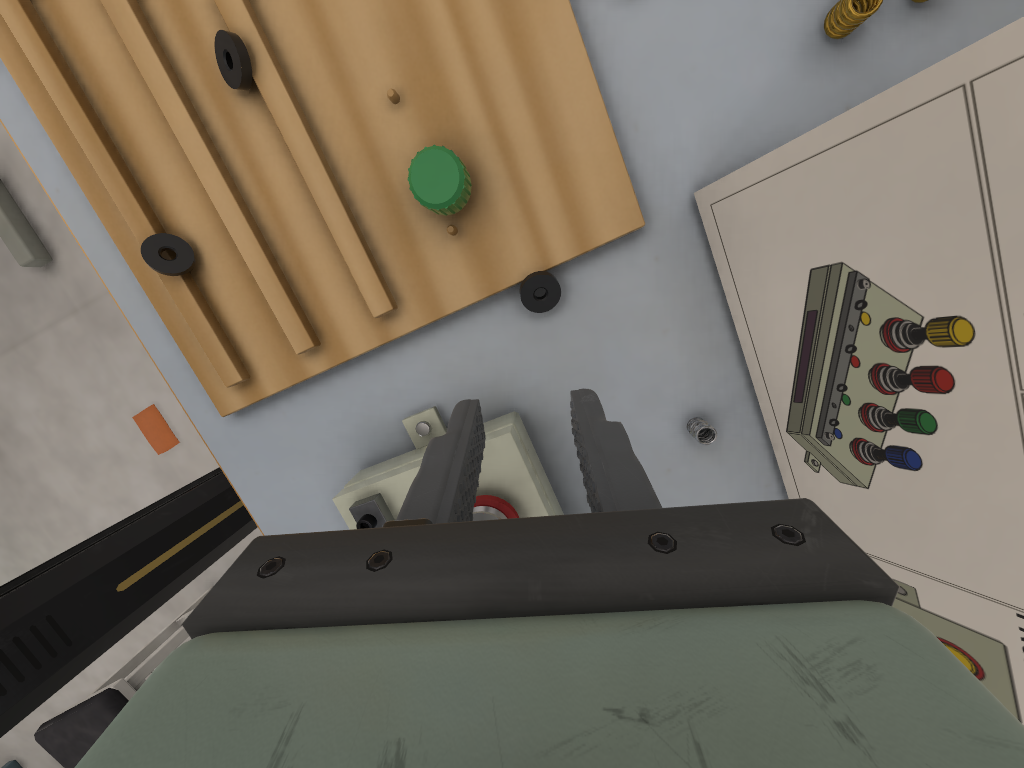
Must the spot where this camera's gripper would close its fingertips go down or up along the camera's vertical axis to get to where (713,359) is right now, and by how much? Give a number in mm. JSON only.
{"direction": "up", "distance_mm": 27}

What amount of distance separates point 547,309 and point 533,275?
22 mm

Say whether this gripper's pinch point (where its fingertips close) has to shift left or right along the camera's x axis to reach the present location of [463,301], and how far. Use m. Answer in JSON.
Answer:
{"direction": "left", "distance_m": 0.034}

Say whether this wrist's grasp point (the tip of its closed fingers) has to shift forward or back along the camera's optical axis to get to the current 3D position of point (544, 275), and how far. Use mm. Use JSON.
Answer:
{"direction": "forward", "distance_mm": 43}

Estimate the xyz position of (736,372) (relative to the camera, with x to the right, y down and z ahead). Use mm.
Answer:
(131, -7, 222)

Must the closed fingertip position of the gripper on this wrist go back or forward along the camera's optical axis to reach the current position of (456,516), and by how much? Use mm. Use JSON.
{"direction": "back", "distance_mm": 60}

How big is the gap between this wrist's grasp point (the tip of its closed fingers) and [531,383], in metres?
0.074

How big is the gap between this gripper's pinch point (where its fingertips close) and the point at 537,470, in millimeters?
76

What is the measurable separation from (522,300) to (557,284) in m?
0.021

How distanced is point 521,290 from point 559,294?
22 mm

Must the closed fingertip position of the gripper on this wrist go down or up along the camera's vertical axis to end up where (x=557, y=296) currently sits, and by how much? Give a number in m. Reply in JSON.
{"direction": "up", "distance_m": 0.062}

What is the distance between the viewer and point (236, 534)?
21.08 inches

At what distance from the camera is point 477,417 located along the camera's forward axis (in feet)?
0.487

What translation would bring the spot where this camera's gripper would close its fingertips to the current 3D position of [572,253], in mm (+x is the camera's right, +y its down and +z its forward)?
(26, -84, 43)

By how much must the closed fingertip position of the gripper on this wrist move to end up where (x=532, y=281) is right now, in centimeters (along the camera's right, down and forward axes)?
(0.5, -6.9, 4.4)

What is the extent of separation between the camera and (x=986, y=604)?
0.166m

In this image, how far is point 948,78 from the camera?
0.113 metres

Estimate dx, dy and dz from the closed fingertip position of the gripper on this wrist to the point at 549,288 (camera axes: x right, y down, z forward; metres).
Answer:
(0.014, -0.066, 0.048)

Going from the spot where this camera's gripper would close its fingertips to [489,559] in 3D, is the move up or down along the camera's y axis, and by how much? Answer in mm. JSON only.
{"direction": "down", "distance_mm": 17}

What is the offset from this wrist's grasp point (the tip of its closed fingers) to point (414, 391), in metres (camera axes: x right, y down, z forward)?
(-0.069, -0.008, 0.082)
